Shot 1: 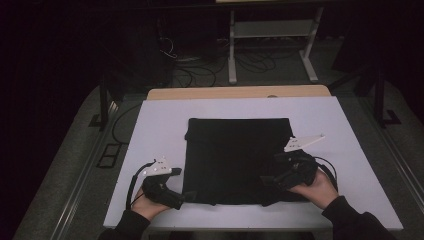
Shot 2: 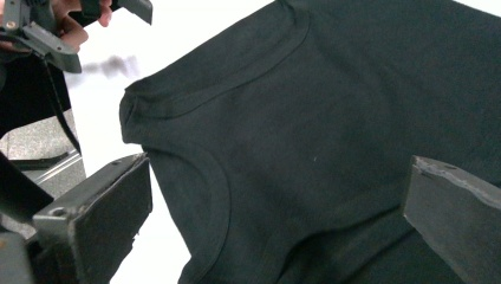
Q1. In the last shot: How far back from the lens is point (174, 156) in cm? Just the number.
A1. 23.3

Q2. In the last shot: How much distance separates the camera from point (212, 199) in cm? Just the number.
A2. 19.9

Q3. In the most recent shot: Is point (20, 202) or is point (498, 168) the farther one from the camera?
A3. point (20, 202)

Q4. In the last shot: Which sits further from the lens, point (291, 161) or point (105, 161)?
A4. point (105, 161)

